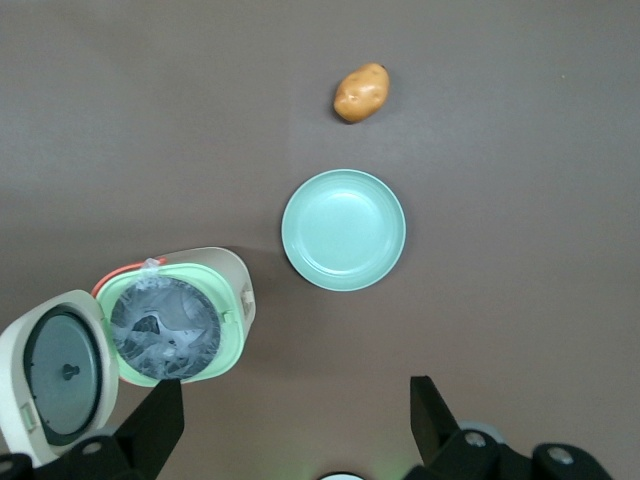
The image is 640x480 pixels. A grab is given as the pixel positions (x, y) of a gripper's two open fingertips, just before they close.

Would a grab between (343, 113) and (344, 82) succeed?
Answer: No

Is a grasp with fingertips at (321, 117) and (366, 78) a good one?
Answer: No

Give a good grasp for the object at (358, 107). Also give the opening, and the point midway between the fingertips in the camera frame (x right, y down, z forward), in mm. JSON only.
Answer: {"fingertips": [[347, 69], [376, 119]], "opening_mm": 86, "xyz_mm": [57, -222, 585]}

